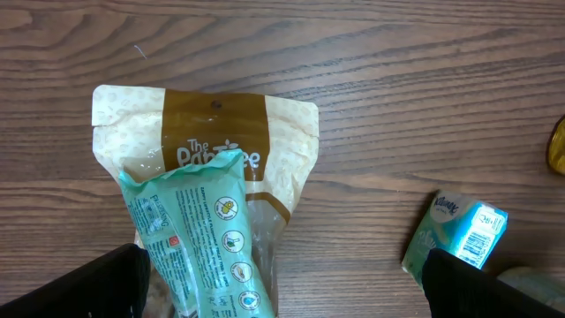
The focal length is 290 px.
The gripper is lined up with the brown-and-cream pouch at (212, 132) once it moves 5 cm to the left and 1 cm up.
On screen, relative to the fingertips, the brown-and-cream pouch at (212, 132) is higher.
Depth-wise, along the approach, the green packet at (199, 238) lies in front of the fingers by 5 cm.
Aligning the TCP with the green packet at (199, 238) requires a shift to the left.
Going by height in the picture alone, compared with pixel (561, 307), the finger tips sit higher.
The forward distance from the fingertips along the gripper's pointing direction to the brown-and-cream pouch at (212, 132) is 10 cm.
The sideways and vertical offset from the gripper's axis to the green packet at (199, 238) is 5 cm to the left and 4 cm down.
